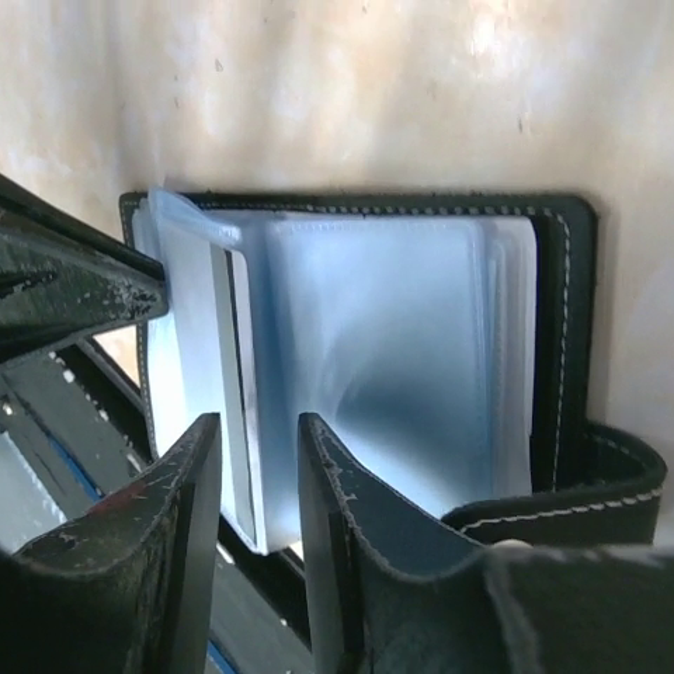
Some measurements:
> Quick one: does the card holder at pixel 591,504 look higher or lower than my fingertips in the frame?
Lower.
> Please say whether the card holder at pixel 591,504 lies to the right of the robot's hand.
Yes.
